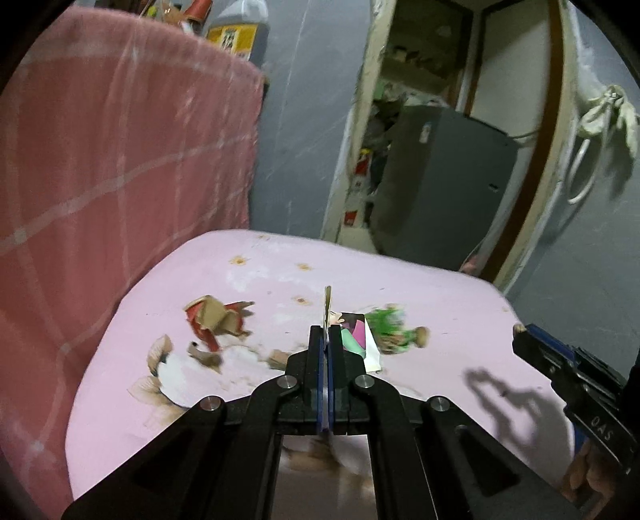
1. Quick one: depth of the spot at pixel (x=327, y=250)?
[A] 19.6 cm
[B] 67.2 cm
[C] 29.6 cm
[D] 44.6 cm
[C] 29.6 cm
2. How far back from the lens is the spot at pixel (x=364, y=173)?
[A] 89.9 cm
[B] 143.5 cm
[B] 143.5 cm
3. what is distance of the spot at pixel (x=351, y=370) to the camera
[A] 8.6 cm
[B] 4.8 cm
[A] 8.6 cm
